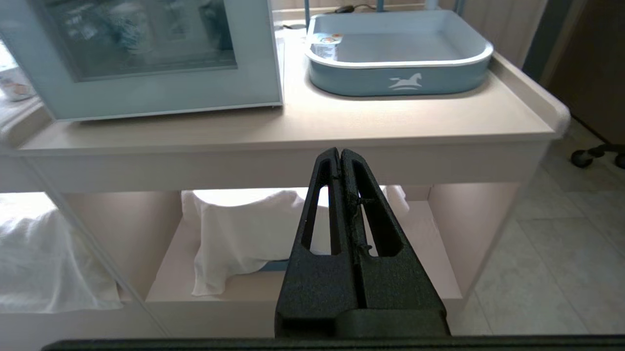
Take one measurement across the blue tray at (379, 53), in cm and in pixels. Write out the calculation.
True size: about 32.9 cm
Opposite edges: (306, 56), (493, 50)
Apparent size = sqrt((493 - 306)^2 + (56 - 50)^2) = 187 px
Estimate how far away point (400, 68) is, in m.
0.53
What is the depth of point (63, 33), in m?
0.44
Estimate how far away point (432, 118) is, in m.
0.50
